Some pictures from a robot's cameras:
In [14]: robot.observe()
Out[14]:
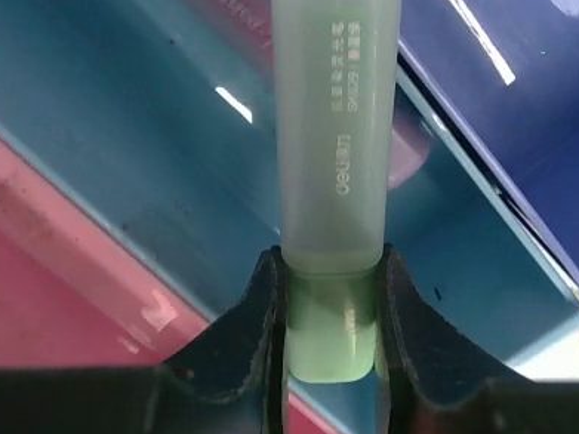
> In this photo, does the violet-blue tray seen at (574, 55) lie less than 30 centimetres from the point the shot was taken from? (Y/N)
Y.
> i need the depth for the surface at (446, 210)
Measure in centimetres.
20.5 centimetres.
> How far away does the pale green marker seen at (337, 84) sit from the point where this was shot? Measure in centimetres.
10.5 centimetres.
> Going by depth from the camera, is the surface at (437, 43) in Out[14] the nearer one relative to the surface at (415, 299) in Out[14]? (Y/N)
N.
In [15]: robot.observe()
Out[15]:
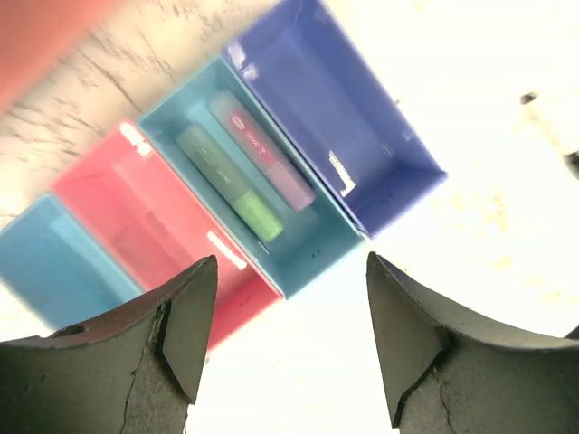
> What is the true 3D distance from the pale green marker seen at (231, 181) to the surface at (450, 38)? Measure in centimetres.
23.3 centimetres.
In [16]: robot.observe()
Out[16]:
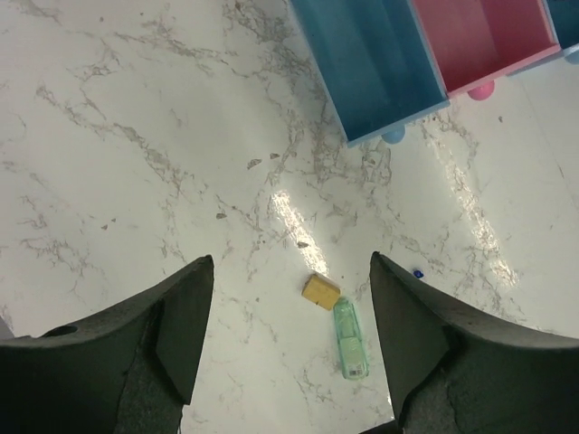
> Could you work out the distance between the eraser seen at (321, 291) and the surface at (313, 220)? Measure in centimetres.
7.0 centimetres.
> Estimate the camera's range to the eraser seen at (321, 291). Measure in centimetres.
34.4 centimetres.
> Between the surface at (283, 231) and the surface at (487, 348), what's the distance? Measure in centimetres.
29.5 centimetres.
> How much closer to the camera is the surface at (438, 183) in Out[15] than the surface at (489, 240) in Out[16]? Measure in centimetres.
7.5 centimetres.
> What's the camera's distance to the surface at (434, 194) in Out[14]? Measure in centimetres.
20.3 centimetres.
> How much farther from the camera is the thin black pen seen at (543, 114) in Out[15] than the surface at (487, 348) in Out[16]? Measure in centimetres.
27.6 centimetres.
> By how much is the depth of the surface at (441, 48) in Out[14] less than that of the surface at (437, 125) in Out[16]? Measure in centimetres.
13.5 centimetres.
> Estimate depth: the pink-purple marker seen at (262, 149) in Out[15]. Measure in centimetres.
29.7 centimetres.
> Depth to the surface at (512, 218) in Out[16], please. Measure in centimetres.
32.5 centimetres.
